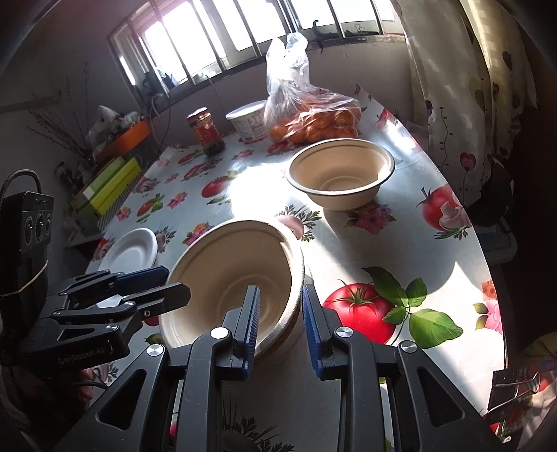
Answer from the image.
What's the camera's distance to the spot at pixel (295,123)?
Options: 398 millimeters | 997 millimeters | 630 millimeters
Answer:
398 millimeters
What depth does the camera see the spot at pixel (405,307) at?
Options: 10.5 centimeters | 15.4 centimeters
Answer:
15.4 centimeters
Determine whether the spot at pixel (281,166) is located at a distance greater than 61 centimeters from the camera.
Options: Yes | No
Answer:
No
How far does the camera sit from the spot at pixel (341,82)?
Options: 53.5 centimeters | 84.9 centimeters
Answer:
53.5 centimeters
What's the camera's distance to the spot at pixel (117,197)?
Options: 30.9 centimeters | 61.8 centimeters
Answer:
61.8 centimeters
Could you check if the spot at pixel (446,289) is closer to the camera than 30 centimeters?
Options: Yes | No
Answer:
Yes
